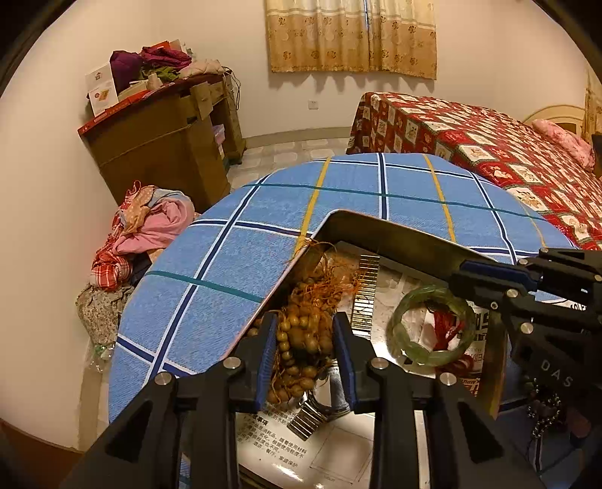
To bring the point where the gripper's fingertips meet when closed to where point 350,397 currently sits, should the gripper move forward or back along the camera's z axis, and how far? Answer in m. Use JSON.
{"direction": "back", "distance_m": 0.063}

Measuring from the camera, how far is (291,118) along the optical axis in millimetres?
1800

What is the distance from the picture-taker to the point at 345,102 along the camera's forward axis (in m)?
1.700

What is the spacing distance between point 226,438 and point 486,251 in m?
0.260

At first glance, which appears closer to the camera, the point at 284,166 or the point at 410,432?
the point at 410,432

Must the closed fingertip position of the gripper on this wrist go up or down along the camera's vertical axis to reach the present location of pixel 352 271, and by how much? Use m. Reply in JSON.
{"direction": "up", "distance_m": 0.025}

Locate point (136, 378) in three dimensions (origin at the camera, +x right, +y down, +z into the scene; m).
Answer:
(-0.130, 0.093, 0.128)

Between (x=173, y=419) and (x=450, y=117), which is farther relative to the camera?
(x=450, y=117)

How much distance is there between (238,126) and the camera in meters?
1.675

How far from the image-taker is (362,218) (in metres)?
0.175

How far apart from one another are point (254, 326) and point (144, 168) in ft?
3.678

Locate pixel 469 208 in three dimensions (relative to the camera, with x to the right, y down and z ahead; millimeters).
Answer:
(207, -63, 230)

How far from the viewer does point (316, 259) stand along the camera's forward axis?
18.4cm

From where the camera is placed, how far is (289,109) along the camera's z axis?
5.670 feet

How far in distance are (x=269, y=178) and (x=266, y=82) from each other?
6.069 ft

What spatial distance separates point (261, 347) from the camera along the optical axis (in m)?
0.090

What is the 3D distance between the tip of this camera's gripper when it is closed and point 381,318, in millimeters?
66

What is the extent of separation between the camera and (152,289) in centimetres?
18.6

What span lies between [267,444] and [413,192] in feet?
0.958

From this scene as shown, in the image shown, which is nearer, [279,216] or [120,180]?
[279,216]

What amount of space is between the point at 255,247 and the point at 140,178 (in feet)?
3.531

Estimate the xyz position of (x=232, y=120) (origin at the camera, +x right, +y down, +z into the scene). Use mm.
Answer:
(-544, -1063, 1479)

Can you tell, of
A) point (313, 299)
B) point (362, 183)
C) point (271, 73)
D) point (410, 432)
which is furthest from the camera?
point (271, 73)

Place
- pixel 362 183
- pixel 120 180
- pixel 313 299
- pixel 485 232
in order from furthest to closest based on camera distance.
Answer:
1. pixel 120 180
2. pixel 362 183
3. pixel 485 232
4. pixel 313 299

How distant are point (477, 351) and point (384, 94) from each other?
1.197m

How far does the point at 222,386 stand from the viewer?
0.211 feet

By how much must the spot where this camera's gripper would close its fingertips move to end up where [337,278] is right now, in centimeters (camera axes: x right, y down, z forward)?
(2.7, -1.9, 5.4)
